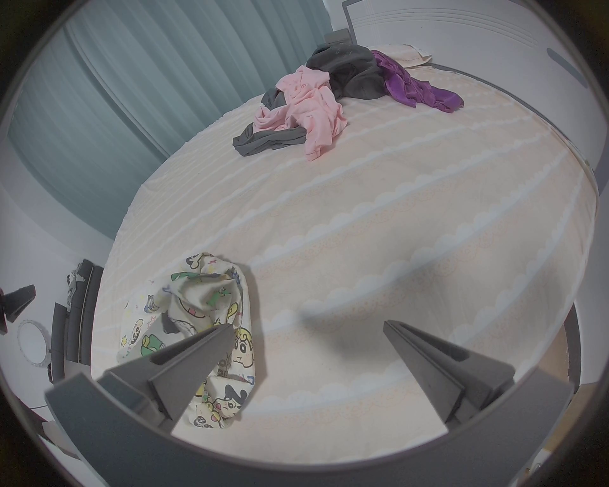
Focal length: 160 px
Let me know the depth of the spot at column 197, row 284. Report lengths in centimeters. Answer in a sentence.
From the lens, the spot at column 197, row 284 is about 15.8 cm away.
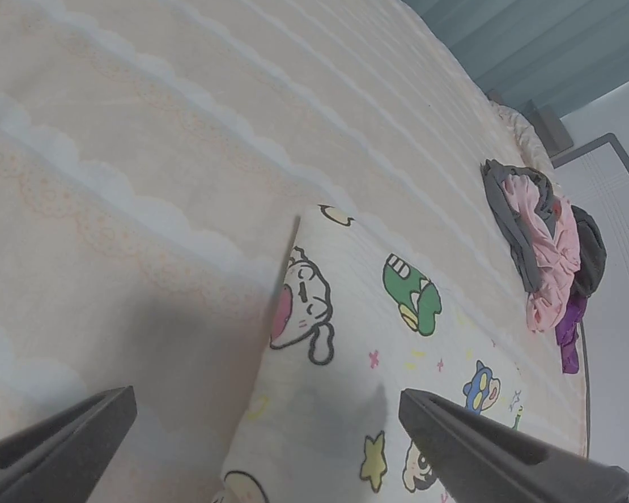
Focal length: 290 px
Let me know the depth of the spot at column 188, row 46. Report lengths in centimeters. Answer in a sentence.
From the lens, the spot at column 188, row 46 is about 15.1 cm away.
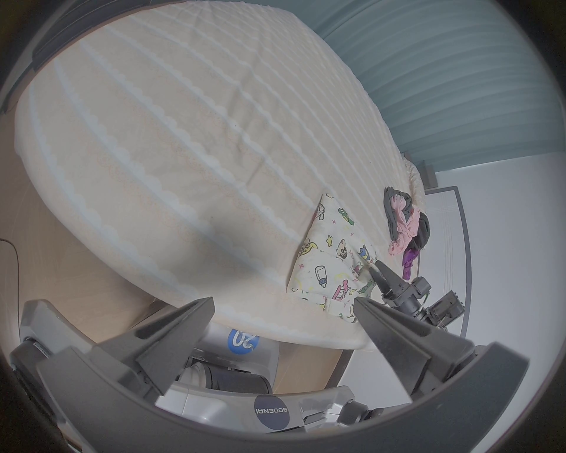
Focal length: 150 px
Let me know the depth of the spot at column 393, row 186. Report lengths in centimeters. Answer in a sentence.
From the lens, the spot at column 393, row 186 is about 70.0 cm away.
